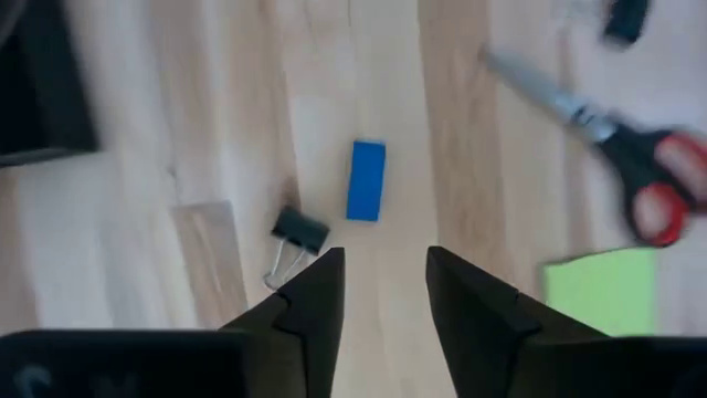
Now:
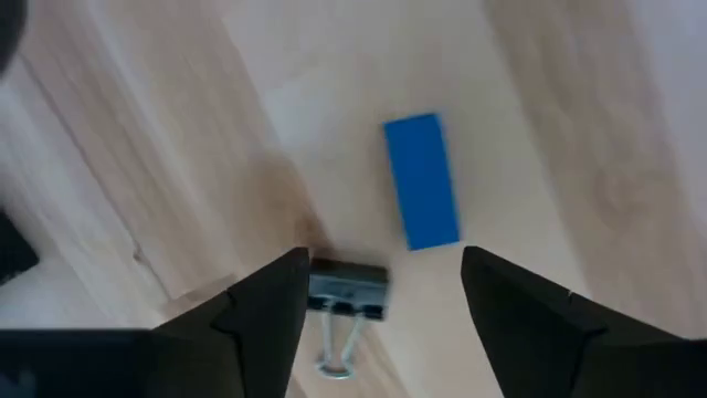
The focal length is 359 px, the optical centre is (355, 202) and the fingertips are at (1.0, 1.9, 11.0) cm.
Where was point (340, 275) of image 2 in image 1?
[299, 220]
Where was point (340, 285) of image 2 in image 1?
[297, 227]
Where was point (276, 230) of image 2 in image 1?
[269, 182]
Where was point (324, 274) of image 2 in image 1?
[291, 213]
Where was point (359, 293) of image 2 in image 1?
[307, 236]
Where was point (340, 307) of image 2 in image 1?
[293, 241]
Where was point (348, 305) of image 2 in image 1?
[298, 242]
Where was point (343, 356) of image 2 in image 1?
[283, 276]
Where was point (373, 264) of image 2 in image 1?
[320, 220]
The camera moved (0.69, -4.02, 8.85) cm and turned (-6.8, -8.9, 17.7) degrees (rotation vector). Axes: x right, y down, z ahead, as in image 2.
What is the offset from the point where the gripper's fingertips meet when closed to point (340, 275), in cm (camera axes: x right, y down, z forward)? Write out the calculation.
Match in image 1: (299, 220)
Lens distortion: small
With the camera's turn undone = (299, 220) rotated by (6.8, 8.9, -17.7) degrees = (356, 185)
Disparity in y = 185 - 275 = -90 px
Pixels from centre = 185 - 202 = -17 px
Depth = (focal length · move down - pixels from centre · move ahead) / disparity = (359 · (-4.02) - (-17) · 8.85) / (-90) = (-1443.18 - (-150.45)) / (-90) = -1292.73 / (-90) = 14.4 cm
Right of the camera = (x - centre x) · depth / focal length = (340 - 355) · 14.4 / 359 = -0.6 cm
Down from the camera = (y - centre y) · depth / focal length = (275 - 202) · 14.4 / 359 = 2.9 cm
From the fingertips = (right, down, depth) - fingertips = (-0.6, 2.9, 14.4) - (1.0, 1.9, 11.0) = (-1.6, 1.0, 3.4) cm
Is that point where the fingertips would close? no
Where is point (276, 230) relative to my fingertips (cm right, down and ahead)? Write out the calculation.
Match in image 1: (269, 182)
Lens distortion: small
With the camera's turn undone = (269, 182) rotated by (6.8, 8.9, -17.7) degrees = (317, 159)
Disparity in y = 159 - 230 = -71 px
Pixels from centre = 159 - 202 = -43 px
Depth = (focal length · move down - pixels from centre · move ahead) / disparity = (359 · (-4.02) - (-43) · 8.85) / (-71) = (-1443.18 - (-380.55)) / (-71) = -1062.63 / (-71) = 15.0 cm
Right of the camera = (x - centre x) · depth / focal length = (276 - 355) · 15.0 / 359 = -3.3 cm
Down from the camera = (y - centre y) · depth / focal length = (230 - 202) · 15.0 / 359 = 1.2 cm
From the fingertips = (right, down, depth) - fingertips = (-3.3, 1.2, 15.0) - (1.0, 1.9, 11.0) = (-4.3, -0.7, 4.0) cm
Is that point where the fingertips would close? no
